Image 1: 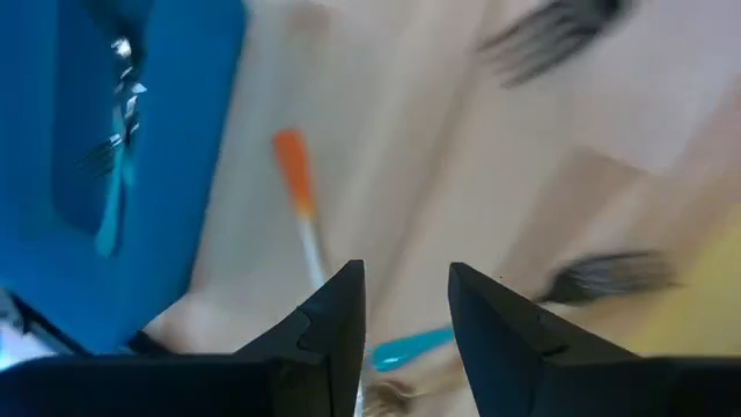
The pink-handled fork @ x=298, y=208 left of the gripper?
yes
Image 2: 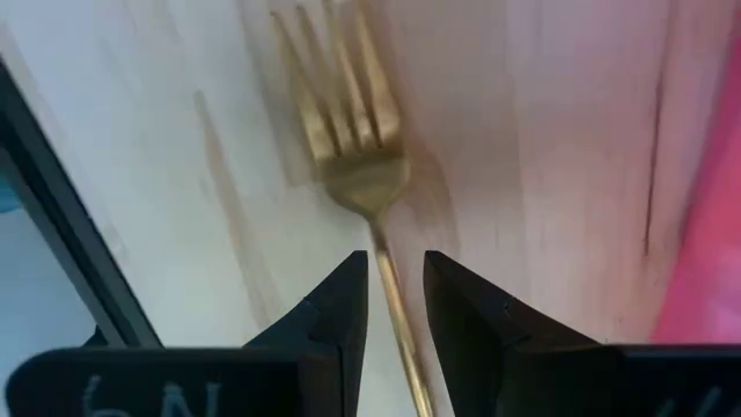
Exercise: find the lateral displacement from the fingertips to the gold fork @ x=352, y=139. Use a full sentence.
The TCP must translate sideways to align with the gold fork @ x=352, y=139, by 1.6 cm left.
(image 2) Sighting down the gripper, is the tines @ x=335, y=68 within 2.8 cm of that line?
no
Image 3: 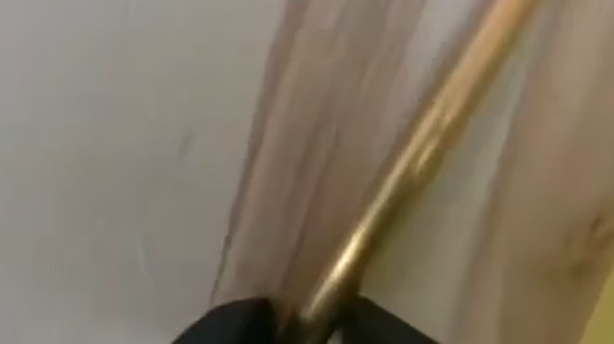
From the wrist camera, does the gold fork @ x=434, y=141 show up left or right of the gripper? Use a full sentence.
The lateral correction needed for the gold fork @ x=434, y=141 is to the right.
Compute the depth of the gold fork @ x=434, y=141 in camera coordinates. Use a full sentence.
The scene depth at the gold fork @ x=434, y=141 is 9.4 cm.
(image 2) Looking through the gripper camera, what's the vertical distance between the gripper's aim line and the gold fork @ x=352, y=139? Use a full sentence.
In the wrist view, the vertical jog that puts the tool tip in line with the gold fork @ x=352, y=139 is 3.6 cm up.
